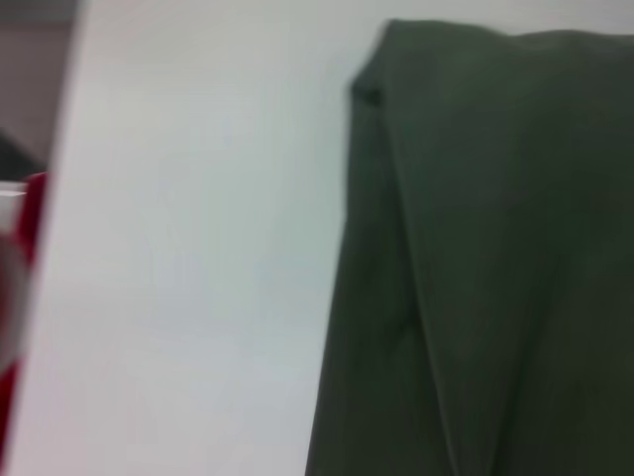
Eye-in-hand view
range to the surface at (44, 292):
28.4 cm
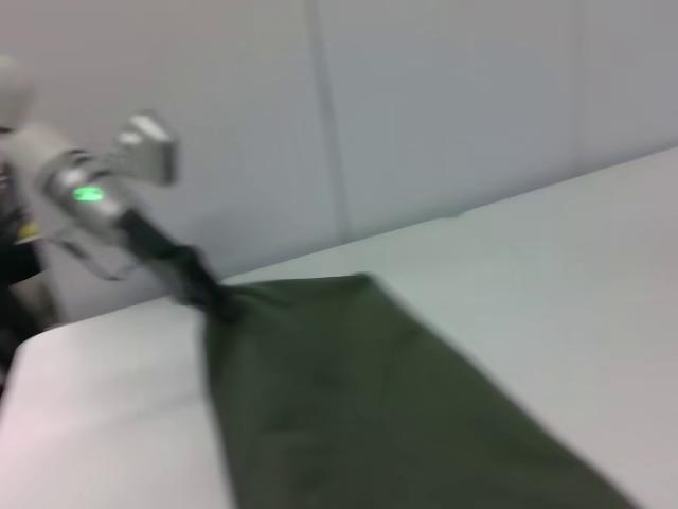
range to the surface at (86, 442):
56.6 cm
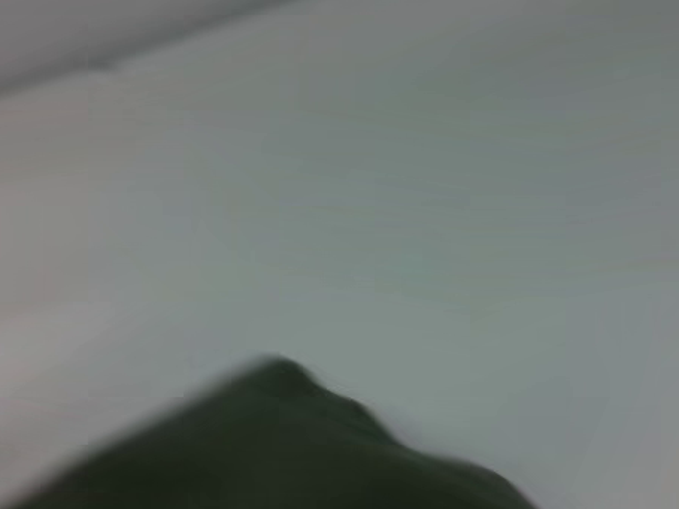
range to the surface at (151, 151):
57.4 cm
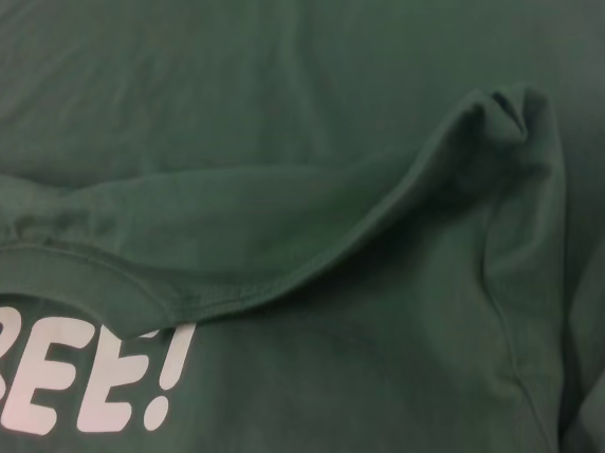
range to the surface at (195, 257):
28.0 cm
